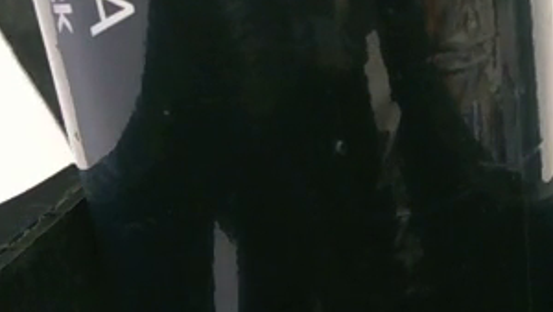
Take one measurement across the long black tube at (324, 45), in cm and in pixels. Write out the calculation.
Physical size ≈ 6.0 cm
Edges: (50, 58), (549, 35)
Size in pixels = √((549 − 50)² + (58 − 35)²) = 500 px
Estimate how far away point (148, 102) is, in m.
0.088
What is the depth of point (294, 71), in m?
0.083
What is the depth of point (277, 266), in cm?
8.9
